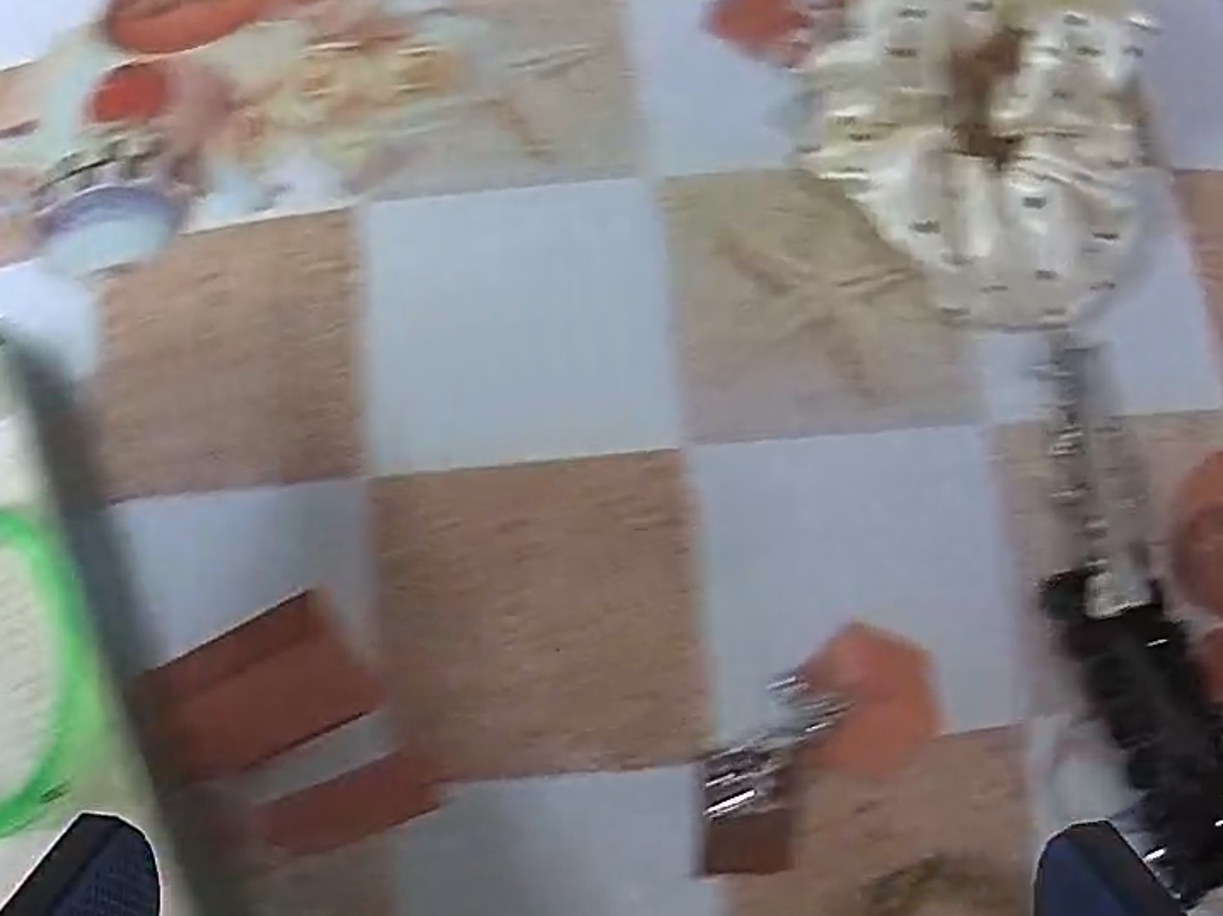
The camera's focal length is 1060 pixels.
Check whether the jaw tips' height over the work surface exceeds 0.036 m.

Yes.

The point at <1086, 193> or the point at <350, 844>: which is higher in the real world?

The point at <1086, 193>.

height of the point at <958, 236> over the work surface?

0.017 m.

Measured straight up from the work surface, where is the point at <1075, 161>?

0.023 m.

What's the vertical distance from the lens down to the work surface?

0.215 m.

